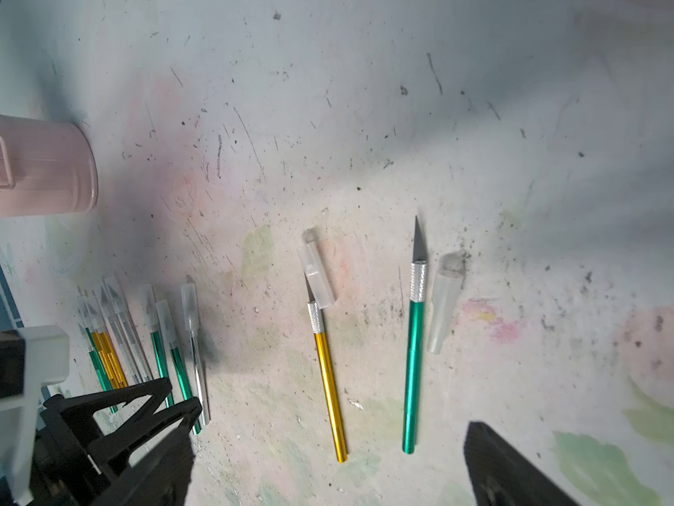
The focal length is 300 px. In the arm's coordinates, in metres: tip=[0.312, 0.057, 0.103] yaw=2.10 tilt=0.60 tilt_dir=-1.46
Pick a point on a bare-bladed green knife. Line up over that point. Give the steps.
Bare-bladed green knife: pixel (420, 258)
Where the gripper would land: (407, 332)
Error right in the image ≈ 0.005 m
Error up in the image ≈ 0.040 m
Image right, in the arm's axes = (cos(yaw), sin(yaw)) = (cos(2.10), sin(2.10)) = (-0.505, 0.863)
Image up, in the arm's axes = (-sin(yaw), cos(yaw)) = (-0.863, -0.505)
Move = error right × image right + error up × image up = 0.005 × (-0.505, 0.863) + 0.040 × (-0.863, -0.505) = (-0.037, -0.016) m
Target = tip + move = (0.312, 0.057) + (-0.037, -0.016) = (0.275, 0.041) m
Distance to move = √((-0.037)² + (-0.016)²) = 0.040 m
Lined up before moving (within 0.02 m)? 0.040 ≥ 0.02, so no
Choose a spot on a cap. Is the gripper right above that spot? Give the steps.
Cap: pixel (310, 258)
Where the gripper would land: (407, 332)
Error right in the image ≈ -0.068 m
Error up in the image ≈ 0.033 m
Image right, in the arm's axes = (cos(yaw), sin(yaw)) = (cos(2.10), sin(2.10)) = (-0.505, 0.863)
Image up, in the arm's axes = (-sin(yaw), cos(yaw)) = (-0.863, -0.505)
Move = error right × image right + error up × image up = -0.068 × (-0.505, 0.863) + 0.033 × (-0.863, -0.505) = (0.006, -0.075) m
Target = tip + move = (0.312, 0.057) + (0.006, -0.075) = (0.318, -0.018) m
Distance to move = √(0.006² + (-0.075)²) = 0.075 m
Lined up (within 0.02 m)? 0.075 ≥ 0.02, so no
